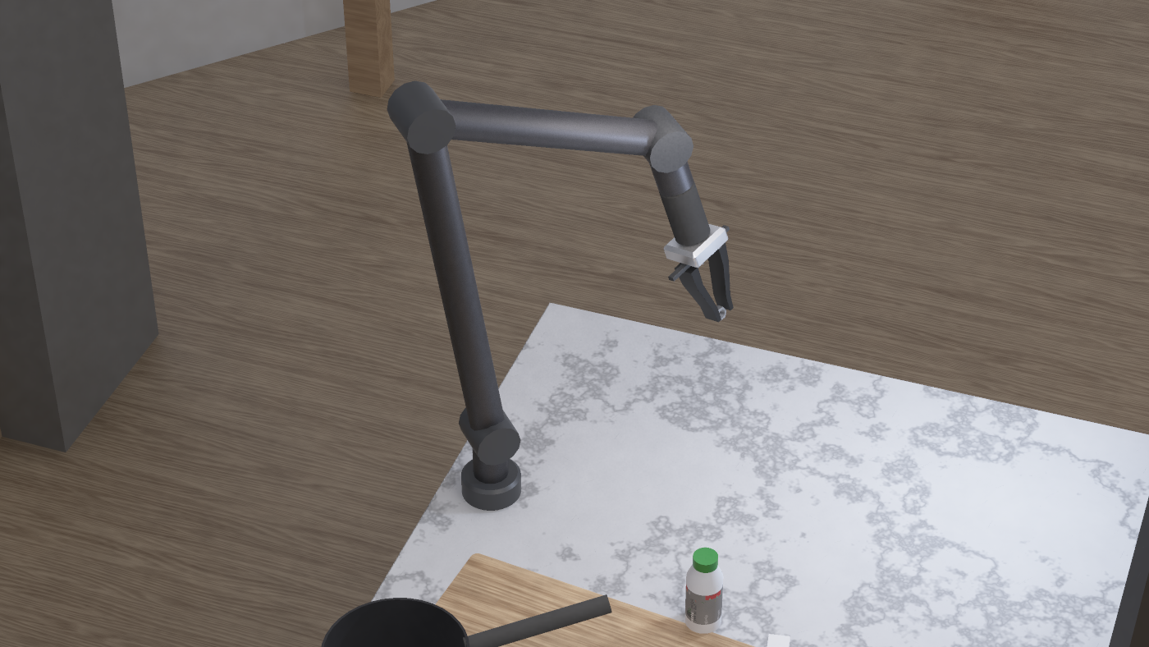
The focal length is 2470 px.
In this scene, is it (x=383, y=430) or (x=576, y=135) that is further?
(x=383, y=430)

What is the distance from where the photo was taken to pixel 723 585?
3026 millimetres

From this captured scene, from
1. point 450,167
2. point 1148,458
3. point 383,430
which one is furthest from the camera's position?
point 383,430

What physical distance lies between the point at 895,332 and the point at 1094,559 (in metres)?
1.517

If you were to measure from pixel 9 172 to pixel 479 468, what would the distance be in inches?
47.52

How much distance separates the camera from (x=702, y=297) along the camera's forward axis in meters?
3.098

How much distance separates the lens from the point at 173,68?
523.5cm

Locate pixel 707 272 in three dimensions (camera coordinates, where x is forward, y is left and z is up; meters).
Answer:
(4.694, -0.252, 0.097)

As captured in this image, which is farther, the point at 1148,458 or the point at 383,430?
the point at 383,430

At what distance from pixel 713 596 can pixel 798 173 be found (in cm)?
213.2

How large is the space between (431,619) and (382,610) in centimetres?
5.7

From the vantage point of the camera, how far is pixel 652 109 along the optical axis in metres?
2.986

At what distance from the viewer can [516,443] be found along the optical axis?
308.2cm

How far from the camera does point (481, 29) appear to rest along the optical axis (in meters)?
5.374

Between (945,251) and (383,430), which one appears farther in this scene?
(945,251)

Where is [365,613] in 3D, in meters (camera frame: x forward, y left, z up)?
(2.875, 0.243, -0.337)

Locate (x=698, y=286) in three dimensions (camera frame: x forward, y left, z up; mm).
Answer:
(3082, -154, 45)

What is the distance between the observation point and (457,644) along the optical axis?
2.867 m

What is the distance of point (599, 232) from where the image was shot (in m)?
4.793

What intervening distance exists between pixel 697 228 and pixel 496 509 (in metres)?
0.439

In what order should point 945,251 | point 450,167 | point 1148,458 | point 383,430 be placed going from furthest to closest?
point 945,251, point 383,430, point 1148,458, point 450,167

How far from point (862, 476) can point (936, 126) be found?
2.021m

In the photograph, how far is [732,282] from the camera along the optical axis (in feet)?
15.319
